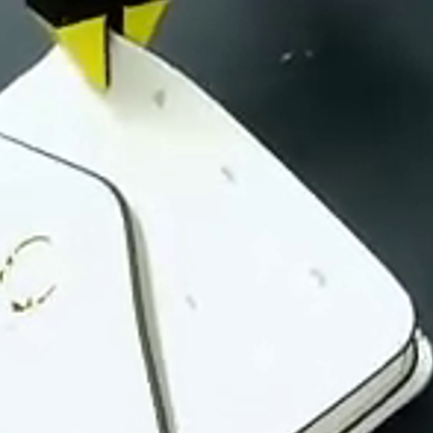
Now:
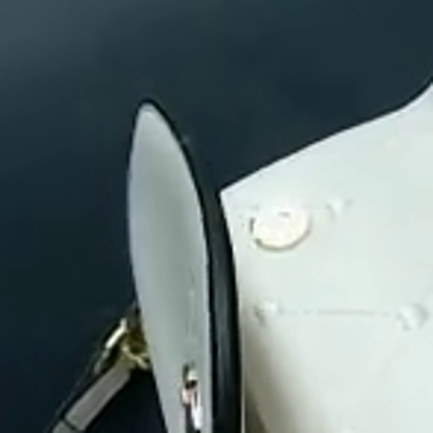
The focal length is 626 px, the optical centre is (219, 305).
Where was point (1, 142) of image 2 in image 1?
out of view
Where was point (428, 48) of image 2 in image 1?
hidden
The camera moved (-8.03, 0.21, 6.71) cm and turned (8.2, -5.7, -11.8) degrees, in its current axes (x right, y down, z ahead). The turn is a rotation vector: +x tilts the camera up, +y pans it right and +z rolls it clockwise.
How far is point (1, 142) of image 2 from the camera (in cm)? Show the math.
Same point in image 1: out of view, so can't triangulate
Depth by eye ≈ 33.3 cm
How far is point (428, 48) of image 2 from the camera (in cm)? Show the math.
Same point in image 1: hidden, so can't triangulate
Depth by eye ≈ 25.4 cm
